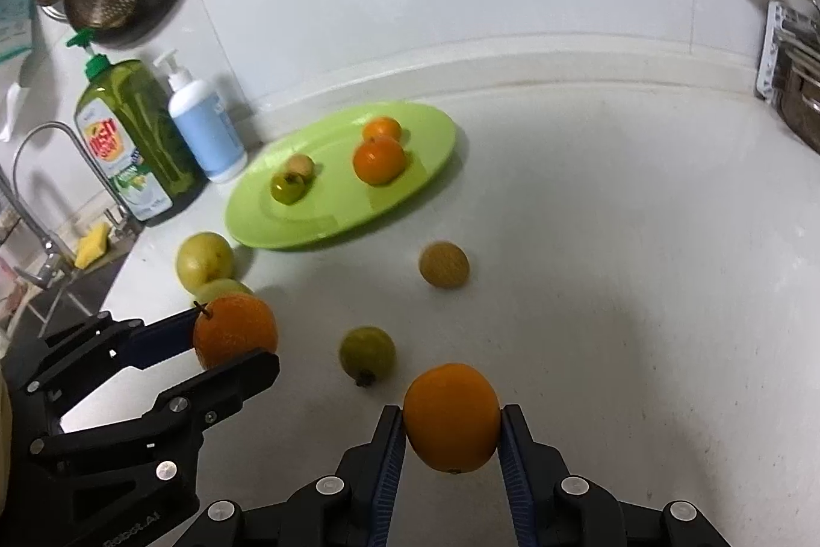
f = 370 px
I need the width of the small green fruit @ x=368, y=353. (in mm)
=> 29 mm
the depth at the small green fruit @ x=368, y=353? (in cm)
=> 17 cm
